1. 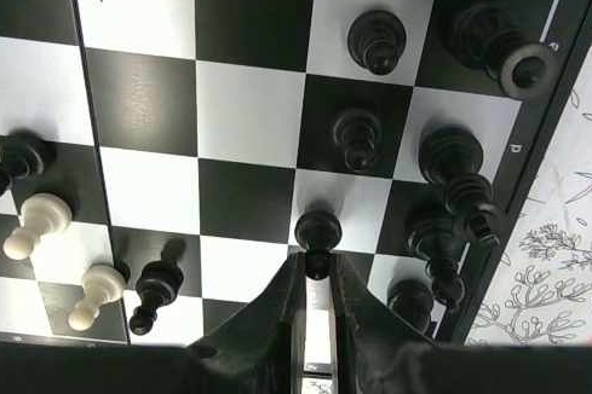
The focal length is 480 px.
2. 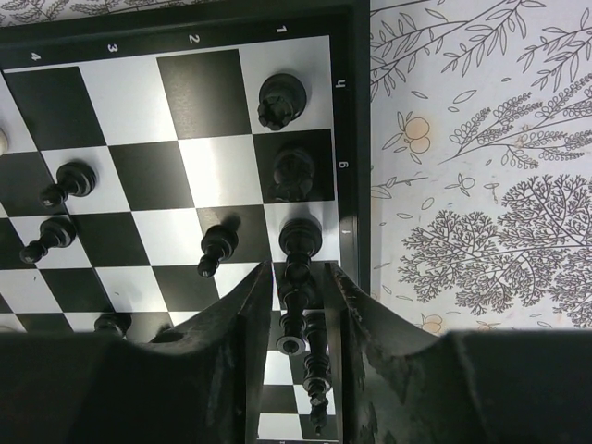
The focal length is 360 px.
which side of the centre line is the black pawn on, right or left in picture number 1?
Left.
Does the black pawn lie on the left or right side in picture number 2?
Left.
